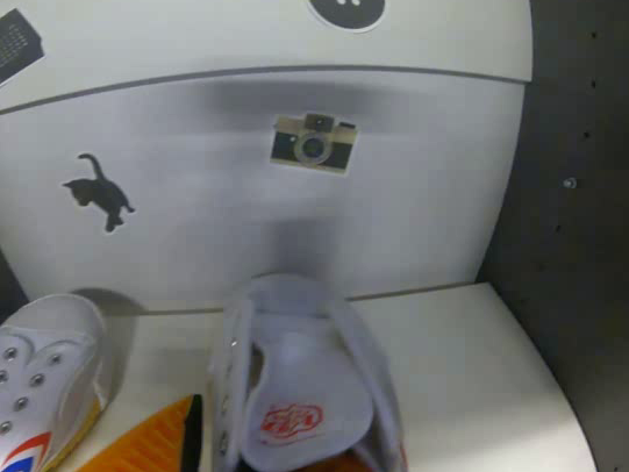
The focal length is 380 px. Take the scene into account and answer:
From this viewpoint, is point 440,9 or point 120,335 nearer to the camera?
point 440,9

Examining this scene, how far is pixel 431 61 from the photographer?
0.573 feet

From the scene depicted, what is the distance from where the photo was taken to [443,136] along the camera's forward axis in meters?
0.201

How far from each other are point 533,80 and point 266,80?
158 millimetres

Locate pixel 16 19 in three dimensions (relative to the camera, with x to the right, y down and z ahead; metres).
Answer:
(-0.138, -0.130, 0.115)

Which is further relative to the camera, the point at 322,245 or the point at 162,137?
the point at 322,245

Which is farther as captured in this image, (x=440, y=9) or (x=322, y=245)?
(x=322, y=245)

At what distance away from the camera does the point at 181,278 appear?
0.751 feet

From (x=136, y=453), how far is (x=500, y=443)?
171mm

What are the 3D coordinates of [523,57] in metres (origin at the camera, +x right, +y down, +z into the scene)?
(0.131, -0.119, 0.177)

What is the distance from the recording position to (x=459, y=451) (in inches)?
5.88

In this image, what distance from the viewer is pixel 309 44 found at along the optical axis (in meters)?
0.162

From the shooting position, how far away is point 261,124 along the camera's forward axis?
0.594 feet

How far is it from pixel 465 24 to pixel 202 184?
0.586 ft

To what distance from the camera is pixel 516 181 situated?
21.9 cm

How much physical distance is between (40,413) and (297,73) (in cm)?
21.5

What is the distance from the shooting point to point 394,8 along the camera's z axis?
6.13 inches

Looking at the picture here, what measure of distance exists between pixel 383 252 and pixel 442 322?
0.211 feet

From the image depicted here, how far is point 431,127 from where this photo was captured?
0.197 meters

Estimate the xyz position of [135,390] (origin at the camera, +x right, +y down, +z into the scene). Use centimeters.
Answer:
(-9.1, 9.4, 16.9)

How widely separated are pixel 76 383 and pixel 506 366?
23.4 cm
